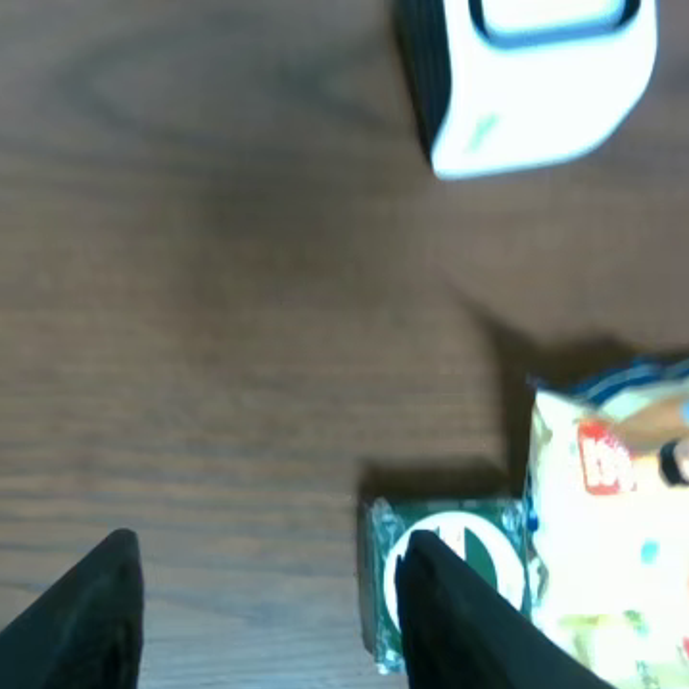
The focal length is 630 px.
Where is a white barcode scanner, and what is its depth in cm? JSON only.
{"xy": [526, 68], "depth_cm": 24.0}
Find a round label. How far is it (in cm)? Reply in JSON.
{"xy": [476, 540], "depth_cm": 24.6}
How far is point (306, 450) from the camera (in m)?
0.272
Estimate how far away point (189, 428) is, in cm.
27.1
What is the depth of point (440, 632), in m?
0.066
